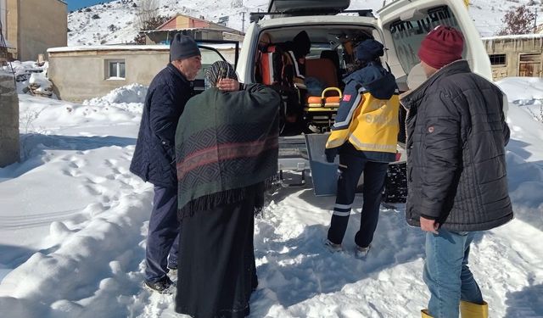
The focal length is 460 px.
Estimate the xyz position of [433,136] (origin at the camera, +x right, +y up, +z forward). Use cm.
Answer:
(78, 11, 222)

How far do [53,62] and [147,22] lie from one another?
33.4 meters

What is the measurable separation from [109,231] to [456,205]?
286cm

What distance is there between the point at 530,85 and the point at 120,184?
17734 mm

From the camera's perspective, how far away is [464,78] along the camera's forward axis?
7.29ft

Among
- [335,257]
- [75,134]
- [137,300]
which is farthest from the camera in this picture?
[75,134]

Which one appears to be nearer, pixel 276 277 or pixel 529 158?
pixel 276 277

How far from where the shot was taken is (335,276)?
11.7 feet

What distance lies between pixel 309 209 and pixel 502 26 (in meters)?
69.5

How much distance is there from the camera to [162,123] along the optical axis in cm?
292

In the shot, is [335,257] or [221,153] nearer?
[221,153]

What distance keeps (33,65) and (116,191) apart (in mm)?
25727

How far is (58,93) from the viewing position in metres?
22.8

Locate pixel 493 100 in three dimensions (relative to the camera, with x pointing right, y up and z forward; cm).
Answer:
(108, 29, 223)

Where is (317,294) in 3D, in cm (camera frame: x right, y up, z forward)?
(33, -97, 326)

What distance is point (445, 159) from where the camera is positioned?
217 cm

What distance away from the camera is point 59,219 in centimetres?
461

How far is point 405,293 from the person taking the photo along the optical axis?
3271mm

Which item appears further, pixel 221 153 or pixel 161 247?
pixel 161 247

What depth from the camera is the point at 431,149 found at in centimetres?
222

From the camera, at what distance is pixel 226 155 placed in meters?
2.59

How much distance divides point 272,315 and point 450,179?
147 cm

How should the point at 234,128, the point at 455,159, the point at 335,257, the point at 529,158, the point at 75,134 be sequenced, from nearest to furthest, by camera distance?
the point at 455,159
the point at 234,128
the point at 335,257
the point at 529,158
the point at 75,134
